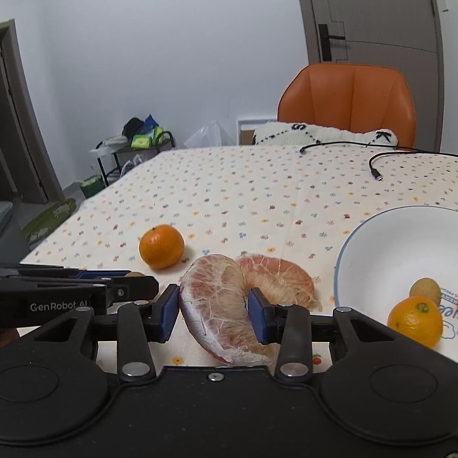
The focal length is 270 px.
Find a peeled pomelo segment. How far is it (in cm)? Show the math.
Position in the image: (212, 289)
Edge pixels: (188, 329), (245, 306)
Size in pixels = √((245 - 188)² + (329 - 306)²) = 61 px
True size ≈ 2.9 cm
Depth = focal length · true size / size in pixels = 270 · 2.9 / 61 = 12.8 cm
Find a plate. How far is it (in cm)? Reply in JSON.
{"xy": [399, 246], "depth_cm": 19.2}
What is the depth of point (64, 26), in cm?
159.3
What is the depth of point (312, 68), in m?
0.79
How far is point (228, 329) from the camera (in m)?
0.11
